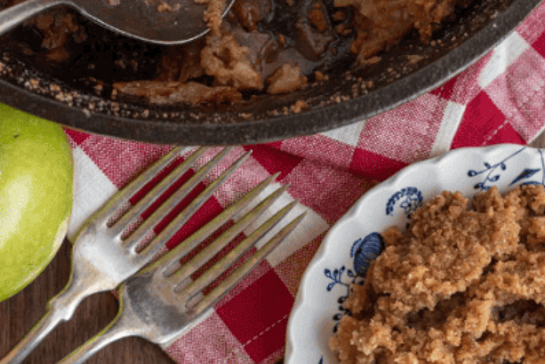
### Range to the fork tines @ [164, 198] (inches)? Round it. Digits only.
21

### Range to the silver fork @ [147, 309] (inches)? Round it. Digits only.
20

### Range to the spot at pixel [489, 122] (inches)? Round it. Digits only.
21

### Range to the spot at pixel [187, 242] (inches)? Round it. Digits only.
20

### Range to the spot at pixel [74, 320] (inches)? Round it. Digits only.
21

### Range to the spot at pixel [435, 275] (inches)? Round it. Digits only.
20

